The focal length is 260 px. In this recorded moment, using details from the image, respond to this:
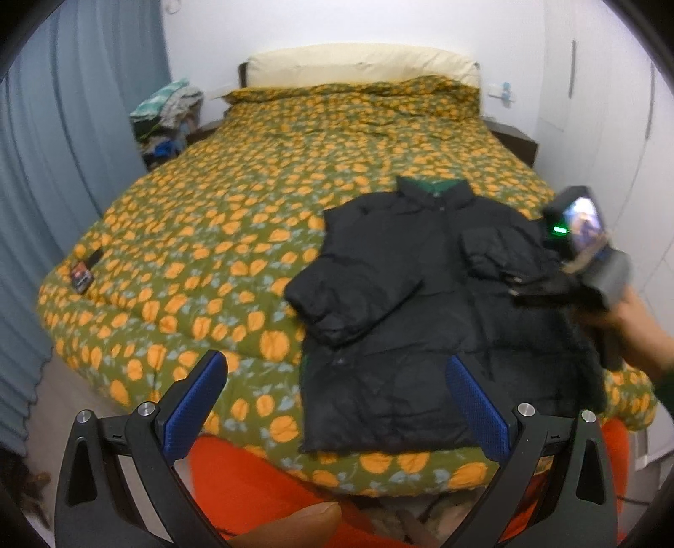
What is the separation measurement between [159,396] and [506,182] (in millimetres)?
1058

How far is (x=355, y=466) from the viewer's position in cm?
25.6

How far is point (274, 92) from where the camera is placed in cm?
133.3

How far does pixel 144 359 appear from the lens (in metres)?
0.338

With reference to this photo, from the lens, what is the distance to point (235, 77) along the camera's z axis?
147.8 centimetres

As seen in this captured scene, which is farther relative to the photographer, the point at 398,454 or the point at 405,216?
the point at 405,216

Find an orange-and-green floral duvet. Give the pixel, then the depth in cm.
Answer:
(236, 202), 66.5 cm

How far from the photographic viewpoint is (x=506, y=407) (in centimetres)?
6.6

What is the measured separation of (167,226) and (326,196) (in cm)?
45.9

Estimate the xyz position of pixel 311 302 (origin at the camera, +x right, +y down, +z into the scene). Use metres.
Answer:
(-0.030, 0.029, 0.355)

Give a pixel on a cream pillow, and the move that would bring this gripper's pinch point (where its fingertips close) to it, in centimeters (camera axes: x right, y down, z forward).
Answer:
(362, 63), offset (17.8, -140.6, 108.3)

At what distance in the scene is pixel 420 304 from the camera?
0.373 meters

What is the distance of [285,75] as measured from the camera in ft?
4.323

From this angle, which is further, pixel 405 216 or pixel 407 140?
pixel 407 140

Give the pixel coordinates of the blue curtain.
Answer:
(63, 147)

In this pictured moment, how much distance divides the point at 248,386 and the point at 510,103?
2304mm

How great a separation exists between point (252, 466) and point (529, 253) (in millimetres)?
571

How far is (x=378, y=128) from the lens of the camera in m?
1.109

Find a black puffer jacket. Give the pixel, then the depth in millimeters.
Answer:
(404,295), 373 millimeters

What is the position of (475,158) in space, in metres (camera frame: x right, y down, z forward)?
(0.561, -0.484, 0.842)

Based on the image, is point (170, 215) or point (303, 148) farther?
point (303, 148)
